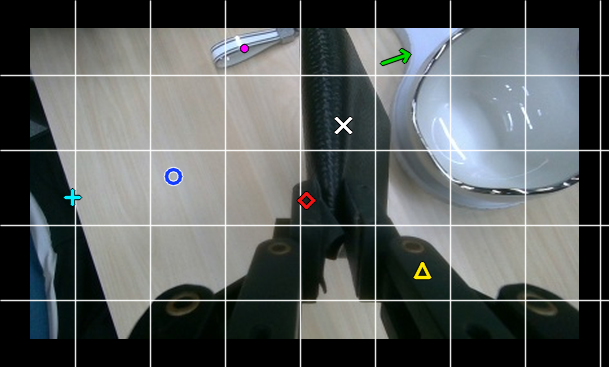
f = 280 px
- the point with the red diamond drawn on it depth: 9.2 cm
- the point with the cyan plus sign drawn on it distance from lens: 30.5 cm
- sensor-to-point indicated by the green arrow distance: 27.5 cm
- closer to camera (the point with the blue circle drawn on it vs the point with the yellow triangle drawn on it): The point with the yellow triangle drawn on it
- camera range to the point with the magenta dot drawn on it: 28.0 cm
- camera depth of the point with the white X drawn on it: 11.7 cm
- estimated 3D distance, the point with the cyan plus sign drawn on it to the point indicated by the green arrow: 38.5 cm
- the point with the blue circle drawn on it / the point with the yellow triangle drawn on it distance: 27.8 cm
